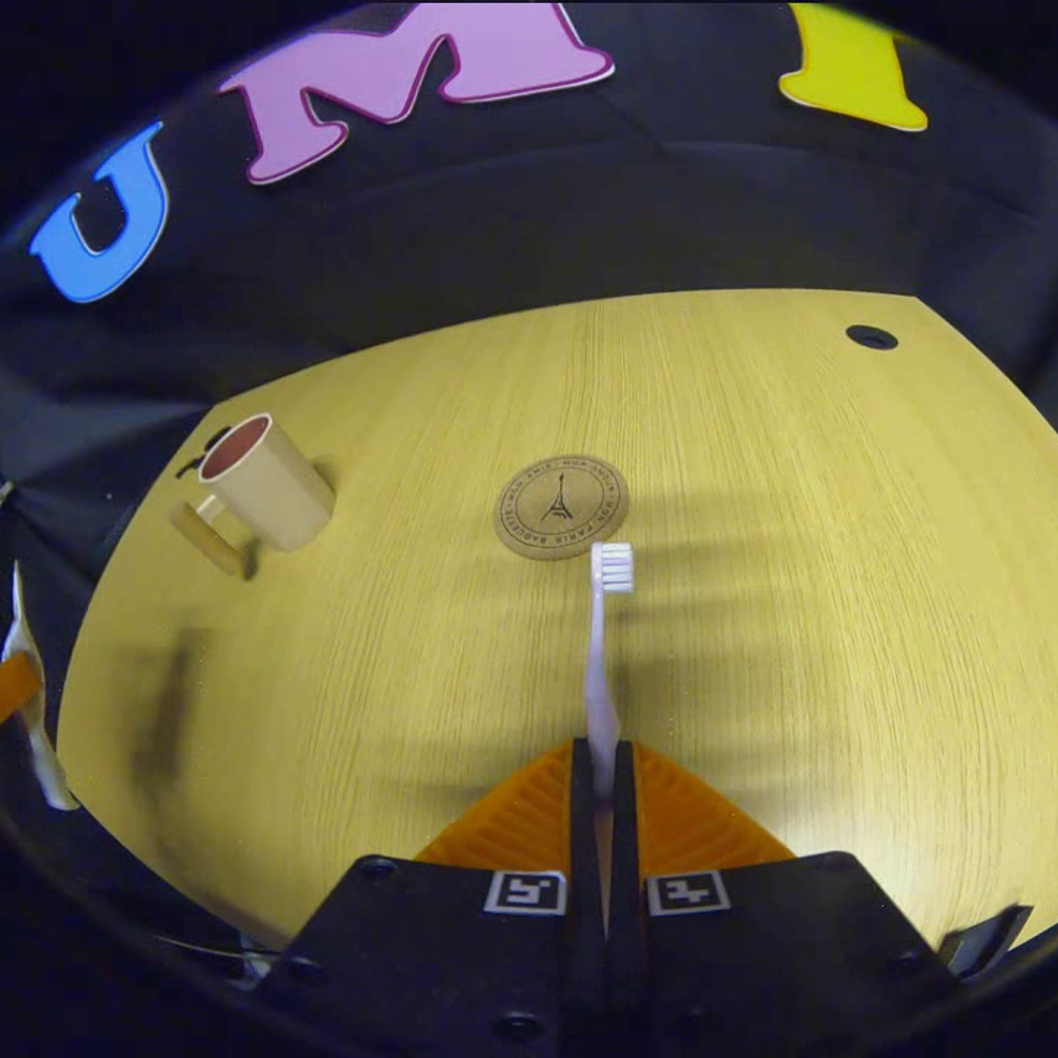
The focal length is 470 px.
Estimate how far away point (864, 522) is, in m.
0.259
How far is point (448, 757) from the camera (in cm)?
22.0
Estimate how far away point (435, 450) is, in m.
0.378
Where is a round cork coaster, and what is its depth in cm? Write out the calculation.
Location: (565, 494)
Edge pixels: (496, 523), (625, 490)
Size in pixels = √((625 − 496)² + (523 − 490)²) = 133 px
True size ≈ 8.9 cm
Depth = focal length × true size ÷ size in pixels = 470 × 8.9 ÷ 133 = 31.5 cm
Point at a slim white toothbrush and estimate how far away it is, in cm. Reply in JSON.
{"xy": [612, 556], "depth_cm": 18.4}
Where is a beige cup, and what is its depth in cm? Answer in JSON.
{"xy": [259, 475], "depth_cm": 28.2}
